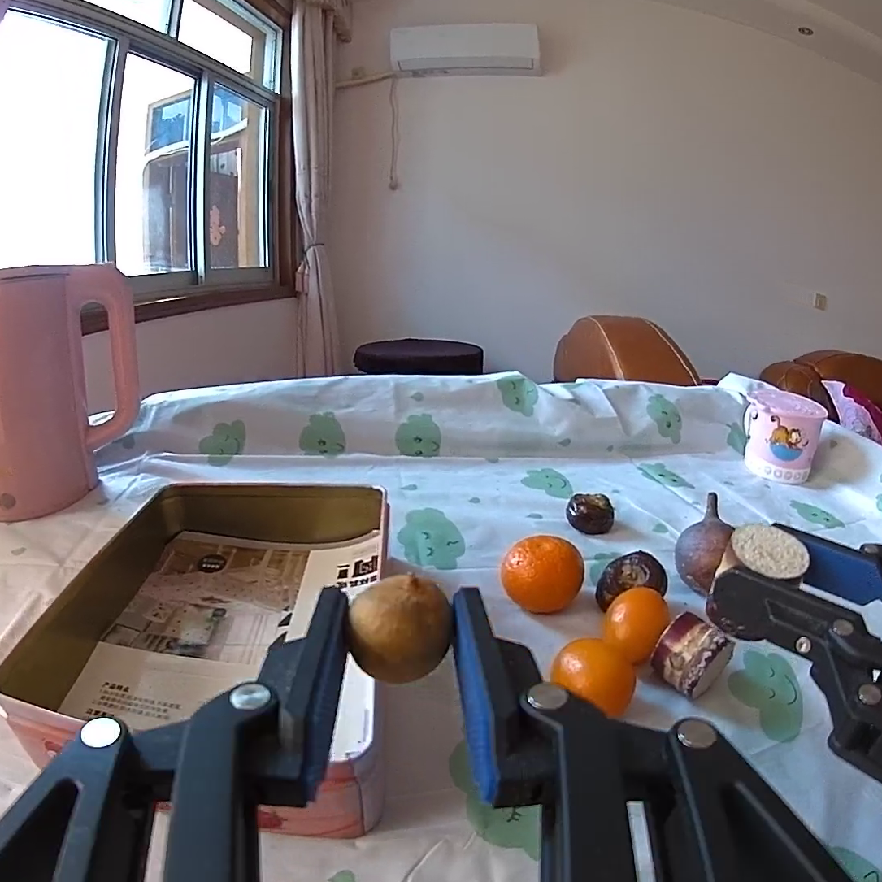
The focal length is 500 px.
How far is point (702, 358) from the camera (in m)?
2.274
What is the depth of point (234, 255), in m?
2.000
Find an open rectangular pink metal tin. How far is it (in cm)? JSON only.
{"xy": [105, 621], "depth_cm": 22.4}
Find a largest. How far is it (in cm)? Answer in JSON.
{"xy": [541, 583], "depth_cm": 24.6}
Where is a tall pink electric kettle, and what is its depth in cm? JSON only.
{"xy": [30, 393], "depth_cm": 32.6}
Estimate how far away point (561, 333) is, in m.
2.425
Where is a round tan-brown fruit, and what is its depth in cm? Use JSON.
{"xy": [399, 626], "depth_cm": 10.3}
